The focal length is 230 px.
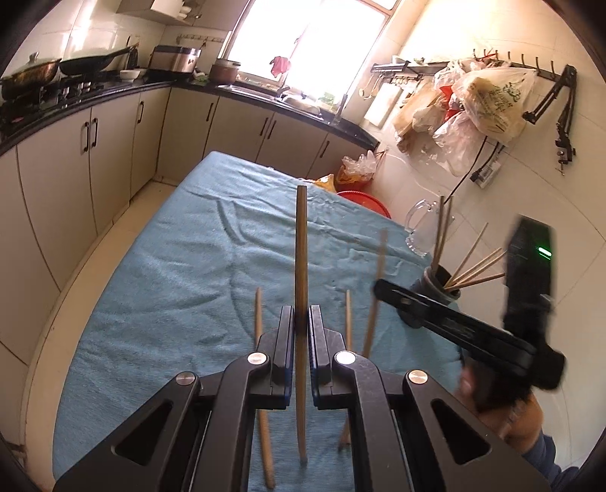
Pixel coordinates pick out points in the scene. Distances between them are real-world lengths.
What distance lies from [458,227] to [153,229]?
2.886 ft

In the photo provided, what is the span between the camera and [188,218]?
13.26 inches

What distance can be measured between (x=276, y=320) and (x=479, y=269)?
36.2 cm

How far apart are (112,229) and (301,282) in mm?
1446

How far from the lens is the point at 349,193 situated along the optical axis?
1.078m

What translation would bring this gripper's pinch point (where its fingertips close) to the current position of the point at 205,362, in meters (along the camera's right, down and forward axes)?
(-0.096, 0.076, 0.072)

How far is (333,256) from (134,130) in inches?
49.68

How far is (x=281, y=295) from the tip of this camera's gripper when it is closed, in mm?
185

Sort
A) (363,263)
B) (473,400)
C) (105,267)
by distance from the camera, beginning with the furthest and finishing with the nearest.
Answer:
(105,267), (363,263), (473,400)

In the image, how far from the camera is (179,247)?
290 millimetres

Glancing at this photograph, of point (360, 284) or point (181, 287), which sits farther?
point (360, 284)

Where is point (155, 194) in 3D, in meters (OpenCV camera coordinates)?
(-1.037, -0.413, 1.387)

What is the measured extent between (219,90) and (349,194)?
103.4cm

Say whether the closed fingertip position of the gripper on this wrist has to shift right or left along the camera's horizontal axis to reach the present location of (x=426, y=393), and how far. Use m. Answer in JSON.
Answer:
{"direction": "right", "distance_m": 0.040}

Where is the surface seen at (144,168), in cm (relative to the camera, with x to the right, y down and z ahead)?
(-104.9, -56.2, 123.1)

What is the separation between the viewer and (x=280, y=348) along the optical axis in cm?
8.7

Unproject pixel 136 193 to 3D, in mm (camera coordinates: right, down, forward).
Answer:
(-1170, -421, 1318)

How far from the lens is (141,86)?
736 millimetres

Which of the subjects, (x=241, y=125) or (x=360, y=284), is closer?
(x=360, y=284)

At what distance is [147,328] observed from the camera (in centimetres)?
19.4

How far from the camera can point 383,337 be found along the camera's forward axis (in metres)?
0.332

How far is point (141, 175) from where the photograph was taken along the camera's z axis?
1.220 meters

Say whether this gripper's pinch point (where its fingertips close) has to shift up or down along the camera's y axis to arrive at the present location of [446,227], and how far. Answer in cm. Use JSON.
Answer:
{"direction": "up", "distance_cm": 7.3}

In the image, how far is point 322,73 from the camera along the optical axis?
5.000ft

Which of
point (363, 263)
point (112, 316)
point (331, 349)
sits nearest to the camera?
point (331, 349)

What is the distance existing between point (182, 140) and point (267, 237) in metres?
1.392
